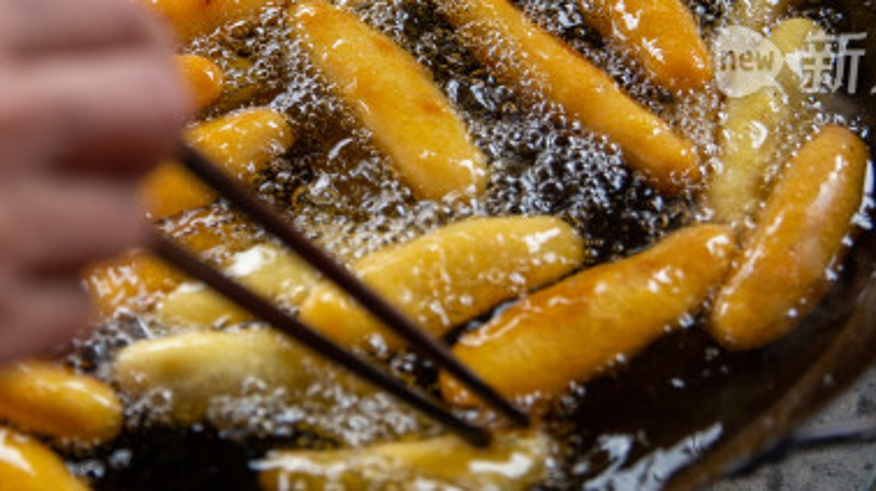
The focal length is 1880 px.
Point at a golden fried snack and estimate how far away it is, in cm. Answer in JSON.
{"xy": [253, 387], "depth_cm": 75.7}
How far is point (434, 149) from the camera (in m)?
0.820
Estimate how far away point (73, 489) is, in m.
0.729
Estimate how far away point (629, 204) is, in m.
0.823
